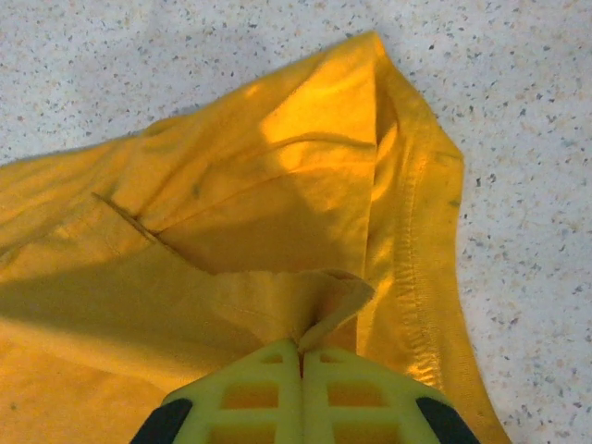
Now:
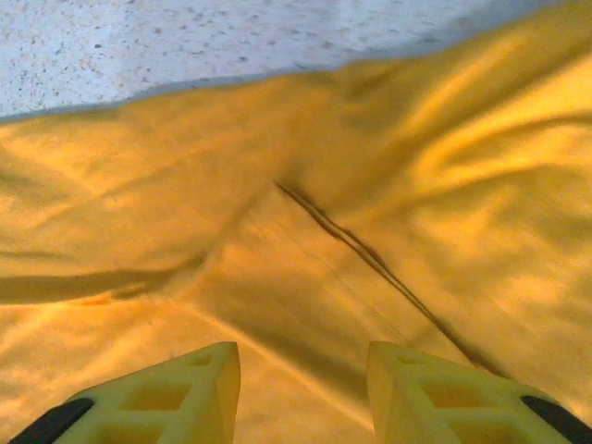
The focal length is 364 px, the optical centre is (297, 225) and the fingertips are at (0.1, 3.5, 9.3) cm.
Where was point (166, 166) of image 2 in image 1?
[9, 218]
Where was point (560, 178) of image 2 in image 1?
[304, 182]
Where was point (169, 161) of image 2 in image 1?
[12, 213]
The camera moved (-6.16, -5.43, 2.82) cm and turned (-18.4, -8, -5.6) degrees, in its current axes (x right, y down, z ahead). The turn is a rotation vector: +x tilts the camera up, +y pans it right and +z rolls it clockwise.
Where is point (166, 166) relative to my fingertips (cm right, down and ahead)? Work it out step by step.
Match in image 1: (9, 218)
Lens distortion: small
Without the rotation = (9, 218) rotated by (18.4, 8, 5.6) degrees = (75, 77)
Shift in x = 75 − 166 = -91 px
Pixels from centre = 75 − 297 = -222 px
Depth = (focal length × move right − pixels from centre × move ahead) ÷ shift = (364 × (-6.16) − (-222) × 2.82) ÷ (-91) = (-2242.24 − (-626.04)) ÷ (-91) = -1616.2 ÷ (-91) = 17.8 cm
Right of the camera = (x − centre x) × depth ÷ focal length = (166 − 297) × 17.8 ÷ 364 = -6.4 cm
Down from the camera = (y − centre y) × depth ÷ focal length = (166 − 225) × 17.8 ÷ 364 = -2.9 cm
Offset = (right, down, depth) − fingertips = (-6.4, -2.9, 17.8) − (0.1, 3.5, 9.3) = (-6.5, -6.4, 8.5) cm
Would closing now pinch that exact spot? no
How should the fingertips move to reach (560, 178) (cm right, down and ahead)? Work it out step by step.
Match in image 1: (304, 182)
Lens distortion: small
Without the rotation = (304, 182) rotated by (18.4, 8, 5.6) degrees = (370, 56)
Shift in x = 370 − 560 = -190 px
Pixels from centre = 370 − 297 = 73 px
Depth = (focal length × move right − pixels from centre × move ahead) ÷ shift = (364 × (-6.16) − 73 × 2.82) ÷ (-190) = (-2242.24 − 205.86) ÷ (-190) = -2448.1 ÷ (-190) = 12.9 cm
Right of the camera ≈ 9.5 cm
Down from the camera ≈ -1.7 cm
Offset = (right, down, depth) − fingertips = (9.5, -1.7, 12.9) − (0.1, 3.5, 9.3) = (9.4, -5.2, 3.6) cm
Would closing now pinch that exact spot? no
